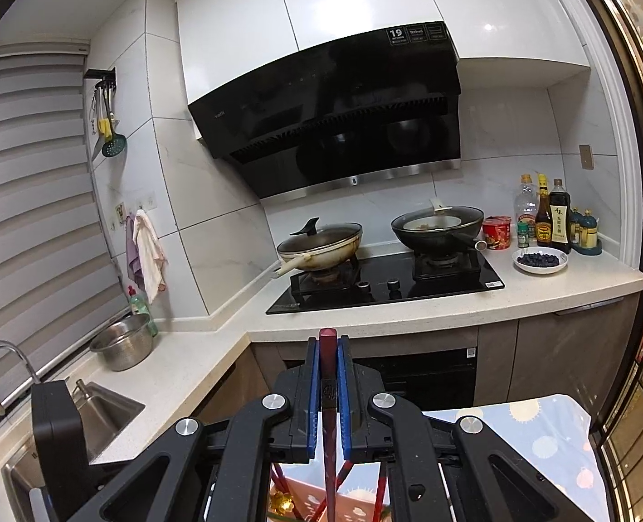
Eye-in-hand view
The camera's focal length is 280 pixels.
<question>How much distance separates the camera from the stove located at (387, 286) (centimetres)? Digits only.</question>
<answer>89.2</answer>
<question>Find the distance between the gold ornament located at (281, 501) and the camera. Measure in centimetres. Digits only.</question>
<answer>23.1</answer>
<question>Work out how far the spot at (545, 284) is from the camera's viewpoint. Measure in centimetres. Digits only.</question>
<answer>60.9</answer>
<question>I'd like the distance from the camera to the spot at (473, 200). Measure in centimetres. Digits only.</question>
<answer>105.6</answer>
